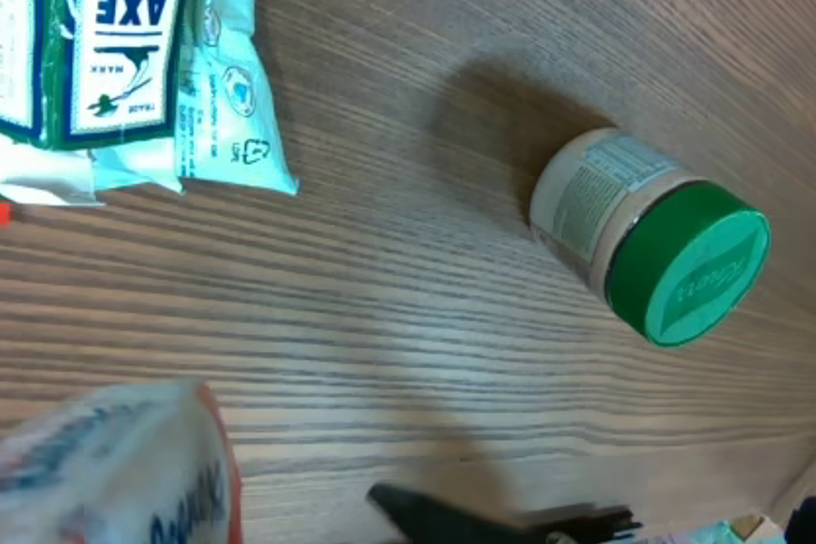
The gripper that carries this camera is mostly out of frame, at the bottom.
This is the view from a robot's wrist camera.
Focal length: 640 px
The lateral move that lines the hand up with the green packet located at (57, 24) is 7 cm to the left.
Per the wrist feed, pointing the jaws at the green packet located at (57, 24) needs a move up.
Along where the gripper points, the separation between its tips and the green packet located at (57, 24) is 6 cm.
